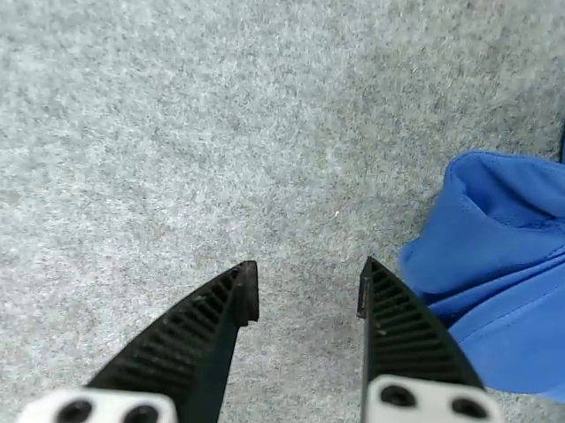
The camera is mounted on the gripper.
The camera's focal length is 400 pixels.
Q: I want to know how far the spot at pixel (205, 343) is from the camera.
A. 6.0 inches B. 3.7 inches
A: B
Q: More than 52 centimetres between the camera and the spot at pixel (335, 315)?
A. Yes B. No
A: B
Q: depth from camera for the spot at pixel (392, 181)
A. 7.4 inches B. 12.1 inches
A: A
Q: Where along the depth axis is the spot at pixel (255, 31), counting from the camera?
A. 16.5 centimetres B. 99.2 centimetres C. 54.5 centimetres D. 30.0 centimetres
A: A
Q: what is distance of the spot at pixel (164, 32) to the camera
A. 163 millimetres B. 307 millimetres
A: A
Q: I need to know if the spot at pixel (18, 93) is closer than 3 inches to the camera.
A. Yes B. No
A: B
